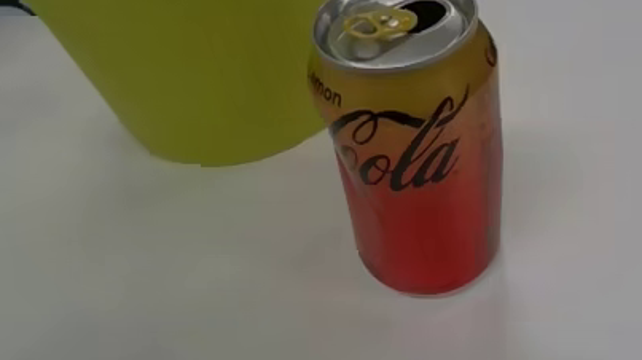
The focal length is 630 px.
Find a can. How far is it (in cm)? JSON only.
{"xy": [407, 90], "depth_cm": 18.4}
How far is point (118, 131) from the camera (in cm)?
38.6
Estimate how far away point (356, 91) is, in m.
0.19
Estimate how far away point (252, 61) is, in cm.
29.9
